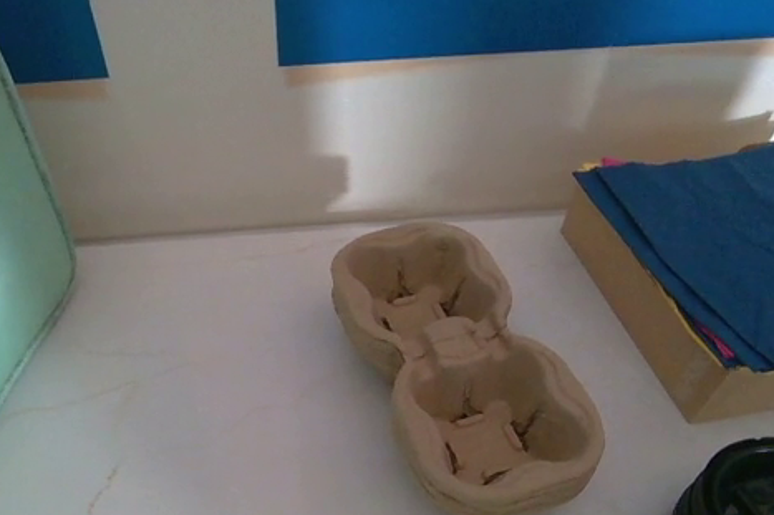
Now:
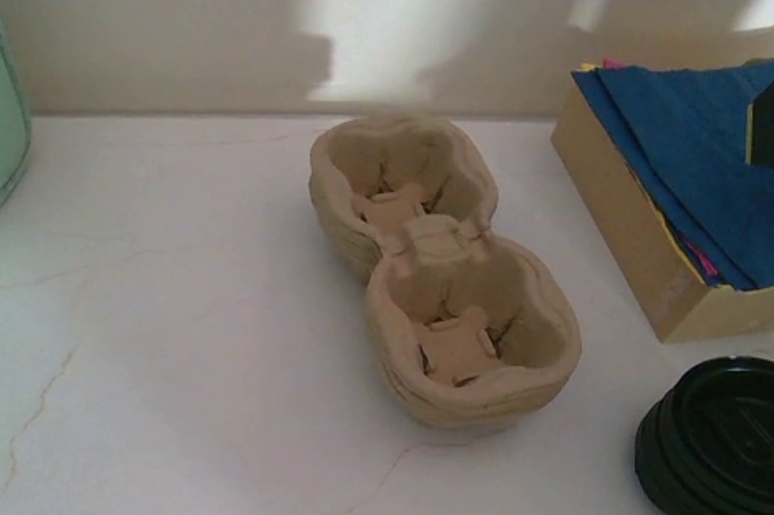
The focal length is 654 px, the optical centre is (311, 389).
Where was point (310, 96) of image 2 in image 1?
[330, 208]
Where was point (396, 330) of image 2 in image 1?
[422, 432]
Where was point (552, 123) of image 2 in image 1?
[561, 215]
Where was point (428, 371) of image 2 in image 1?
[456, 469]
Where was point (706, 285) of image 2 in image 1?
[725, 368]
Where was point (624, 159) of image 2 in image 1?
[631, 251]
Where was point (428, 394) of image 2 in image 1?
[457, 494]
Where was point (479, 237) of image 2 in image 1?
[496, 336]
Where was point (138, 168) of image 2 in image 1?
[173, 287]
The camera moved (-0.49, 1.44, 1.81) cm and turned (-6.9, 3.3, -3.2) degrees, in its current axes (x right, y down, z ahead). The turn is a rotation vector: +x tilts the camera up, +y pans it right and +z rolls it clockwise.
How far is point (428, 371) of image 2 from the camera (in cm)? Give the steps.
Match in image 1: (456, 469)
Lens distortion: small
Without the rotation = (456, 469) rotated by (6.9, -3.3, 3.2) degrees = (414, 396)
Disparity in y = 396 − 371 = 25 px
Pixels from centre = 396 − 389 = 7 px
Depth = (focal length × move down − pixels from centre × move ahead) / disparity = (654 × 1.44 − 7 × 1.81) / 25 = (941.76 − 12.67) / 25 = 929.09 / 25 = 37.2 cm
